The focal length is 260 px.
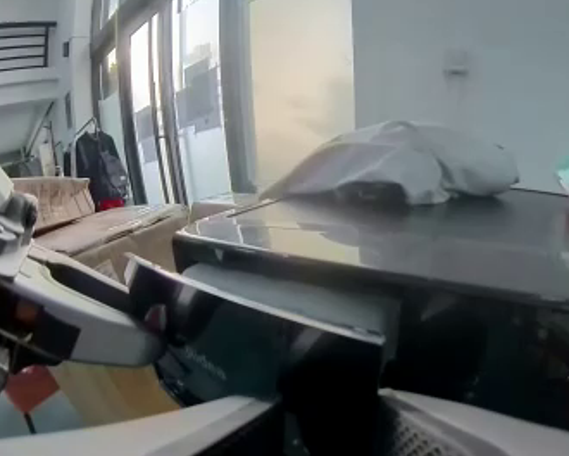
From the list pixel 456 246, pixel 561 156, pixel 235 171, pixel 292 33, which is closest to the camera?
pixel 456 246

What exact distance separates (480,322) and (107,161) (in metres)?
2.975

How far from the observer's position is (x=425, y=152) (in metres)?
0.251

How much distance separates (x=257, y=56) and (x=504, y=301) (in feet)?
6.124

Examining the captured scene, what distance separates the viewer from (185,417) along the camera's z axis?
0.067 meters

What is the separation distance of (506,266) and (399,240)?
59mm

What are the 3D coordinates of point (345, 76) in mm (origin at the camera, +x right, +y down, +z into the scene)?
(295, -803, 1269)

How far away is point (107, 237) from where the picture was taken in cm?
48.9

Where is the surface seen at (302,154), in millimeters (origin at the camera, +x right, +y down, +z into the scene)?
(102, -441, 1554)

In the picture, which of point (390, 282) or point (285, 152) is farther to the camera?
point (285, 152)

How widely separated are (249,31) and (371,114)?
1.199 metres

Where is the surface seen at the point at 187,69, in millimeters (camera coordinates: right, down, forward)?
(-785, -1234, 1907)

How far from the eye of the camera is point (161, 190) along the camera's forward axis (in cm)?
250.1

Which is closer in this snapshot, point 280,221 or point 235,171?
point 280,221

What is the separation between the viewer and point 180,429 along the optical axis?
0.197 ft

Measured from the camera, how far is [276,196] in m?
0.387

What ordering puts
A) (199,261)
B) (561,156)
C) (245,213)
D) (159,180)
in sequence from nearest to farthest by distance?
(199,261)
(245,213)
(561,156)
(159,180)

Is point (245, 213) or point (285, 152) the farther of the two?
point (285, 152)

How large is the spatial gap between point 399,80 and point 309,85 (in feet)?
2.252

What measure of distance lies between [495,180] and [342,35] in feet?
4.422

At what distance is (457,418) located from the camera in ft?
0.172

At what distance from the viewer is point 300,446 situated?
92mm

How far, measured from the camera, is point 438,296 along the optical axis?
9.6 cm
